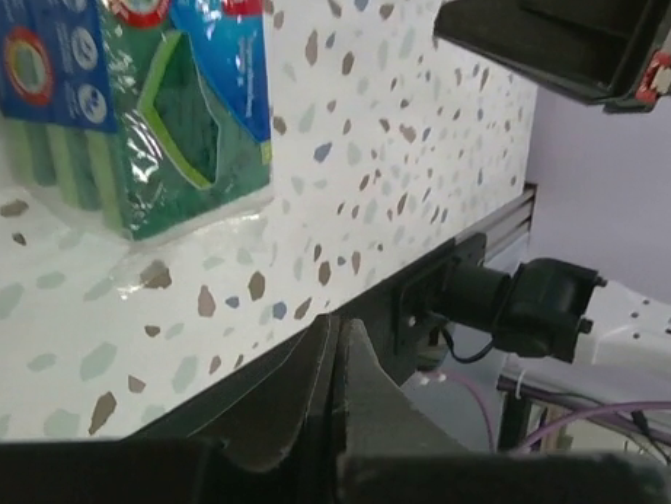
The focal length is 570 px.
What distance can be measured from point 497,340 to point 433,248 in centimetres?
10.7

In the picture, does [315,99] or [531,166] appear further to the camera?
[531,166]

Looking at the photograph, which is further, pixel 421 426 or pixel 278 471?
pixel 421 426

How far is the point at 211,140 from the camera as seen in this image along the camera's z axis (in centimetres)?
20.8

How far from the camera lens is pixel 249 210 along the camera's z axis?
0.327 metres

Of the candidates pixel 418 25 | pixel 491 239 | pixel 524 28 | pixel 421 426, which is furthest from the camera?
pixel 491 239

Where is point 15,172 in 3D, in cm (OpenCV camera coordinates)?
(-12.0, -3.0, 21.8)

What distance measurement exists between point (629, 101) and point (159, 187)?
0.616 feet

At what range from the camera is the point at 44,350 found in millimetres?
247

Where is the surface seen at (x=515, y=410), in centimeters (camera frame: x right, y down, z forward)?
(28.2, 24.7, 87.8)

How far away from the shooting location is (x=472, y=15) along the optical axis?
0.770 feet

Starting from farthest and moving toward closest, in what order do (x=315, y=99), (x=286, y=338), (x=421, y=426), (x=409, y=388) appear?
(x=409, y=388) → (x=286, y=338) → (x=315, y=99) → (x=421, y=426)

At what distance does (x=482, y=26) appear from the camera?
235 millimetres

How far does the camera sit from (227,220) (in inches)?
12.45

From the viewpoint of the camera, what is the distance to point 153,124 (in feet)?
0.612

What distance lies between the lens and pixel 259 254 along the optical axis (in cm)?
34.5

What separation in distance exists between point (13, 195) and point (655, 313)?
1.513 feet

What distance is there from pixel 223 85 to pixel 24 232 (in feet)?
0.322

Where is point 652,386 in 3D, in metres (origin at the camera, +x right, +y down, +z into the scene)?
(0.436, 0.186, 0.757)

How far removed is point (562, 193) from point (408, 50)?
43.4cm

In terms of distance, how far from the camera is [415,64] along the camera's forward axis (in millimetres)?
442

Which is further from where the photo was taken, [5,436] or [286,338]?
[286,338]

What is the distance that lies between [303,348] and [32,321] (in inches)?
6.68
